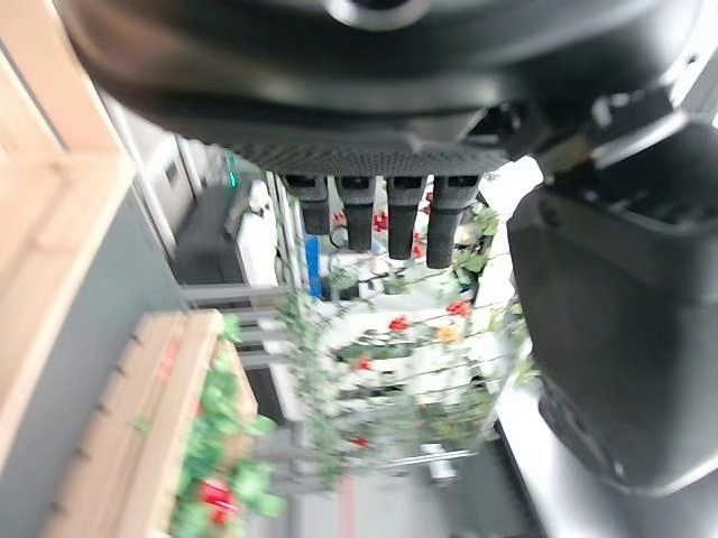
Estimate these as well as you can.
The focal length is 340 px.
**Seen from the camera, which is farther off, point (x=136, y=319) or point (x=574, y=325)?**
Point (x=136, y=319)

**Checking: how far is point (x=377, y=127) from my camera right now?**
6.1 cm

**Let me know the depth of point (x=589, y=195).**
7.1 cm

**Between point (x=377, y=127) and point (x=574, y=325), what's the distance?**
6.9 cm

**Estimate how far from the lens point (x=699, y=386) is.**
7.2 cm

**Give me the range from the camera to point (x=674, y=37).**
4.8 cm

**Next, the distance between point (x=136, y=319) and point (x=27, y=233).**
28.5 cm

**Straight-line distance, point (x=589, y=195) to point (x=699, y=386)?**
4.7 cm

